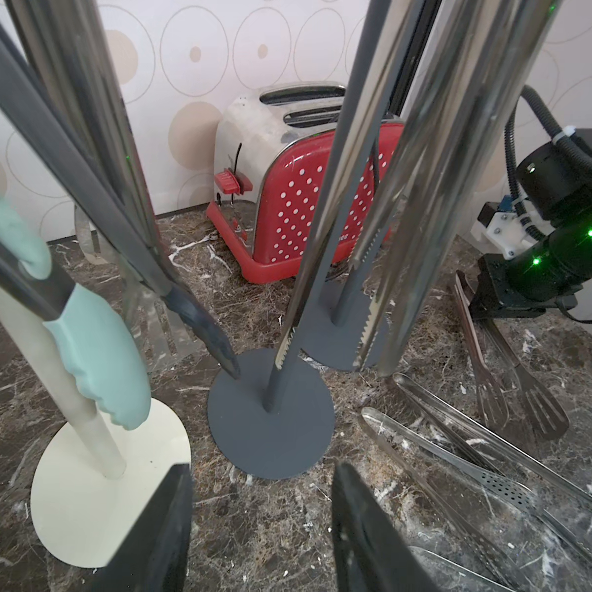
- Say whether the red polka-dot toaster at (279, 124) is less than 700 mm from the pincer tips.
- yes
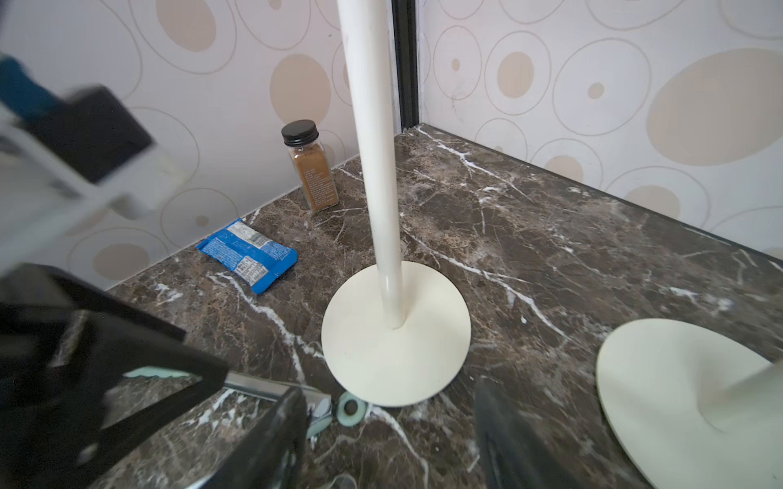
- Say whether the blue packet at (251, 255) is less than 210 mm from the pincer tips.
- no
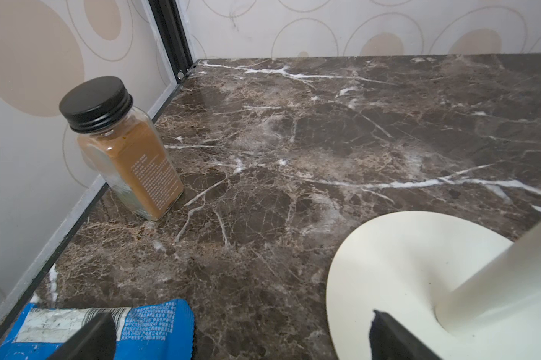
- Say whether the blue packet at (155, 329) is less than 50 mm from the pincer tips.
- no
